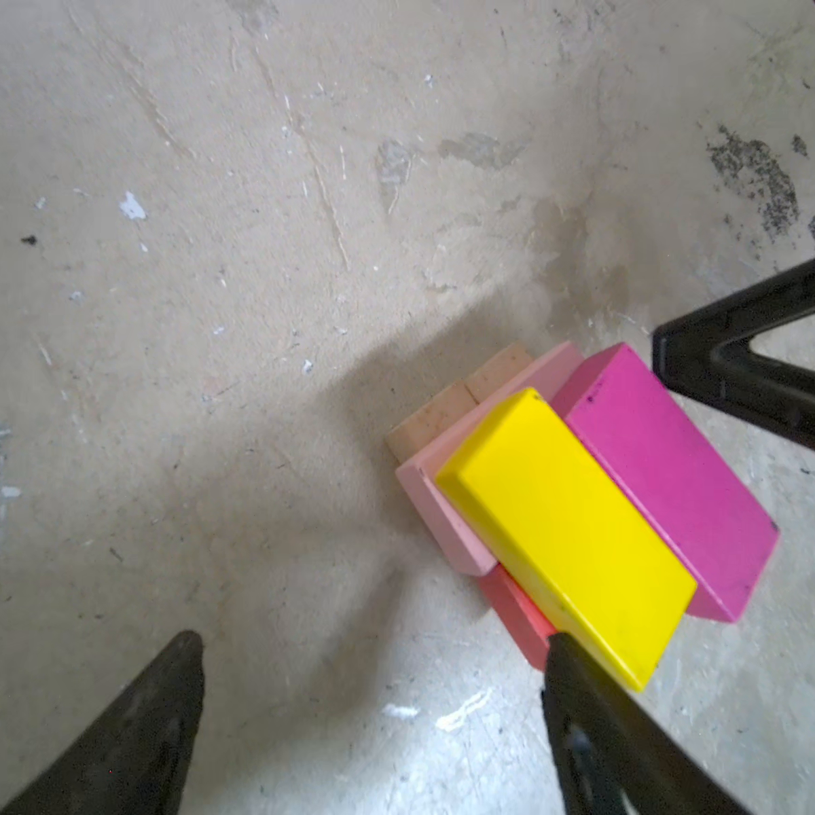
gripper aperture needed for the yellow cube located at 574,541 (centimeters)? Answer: 3 cm or so.
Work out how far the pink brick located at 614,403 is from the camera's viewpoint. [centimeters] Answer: The pink brick located at 614,403 sits about 11 cm away.
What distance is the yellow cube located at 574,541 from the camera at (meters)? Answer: The yellow cube located at 574,541 sits about 0.10 m away.
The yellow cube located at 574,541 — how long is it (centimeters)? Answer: I'd say 6 cm.
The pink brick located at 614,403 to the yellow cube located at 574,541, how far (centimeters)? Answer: Around 3 cm, point to point.
